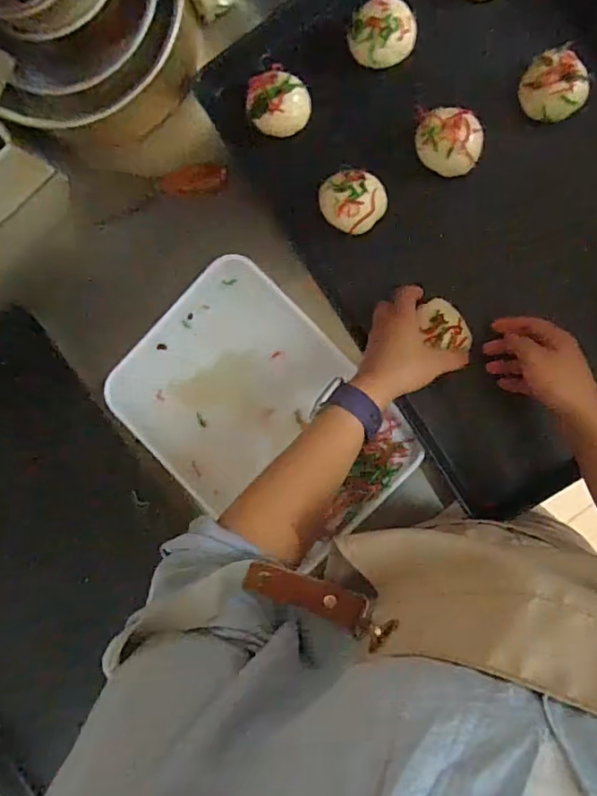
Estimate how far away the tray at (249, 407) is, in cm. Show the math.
Endpoints: (164, 314), (362, 523)
True size ≈ 32.7 cm
Size in pixels = √((362 - 164)² + (523 - 314)²) = 288 px
Focal length ≈ 530 px
Depth = focal length × true size / size in pixels = 530 × 32.7 / 288 = 60.2 cm
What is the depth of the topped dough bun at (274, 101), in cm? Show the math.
Endpoints: (277, 65), (277, 138)
True size ≈ 8.0 cm
Size in pixels = 138 - 65 = 73 px
Depth = focal length × true size / size in pixels = 530 × 8.0 / 73 = 58.1 cm
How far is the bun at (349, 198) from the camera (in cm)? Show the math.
Endpoints: (318, 201), (388, 201)
True size ≈ 7.5 cm
Size in pixels = 388 - 318 = 70 px
Depth = focal length × true size / size in pixels = 530 × 7.5 / 70 = 56.8 cm
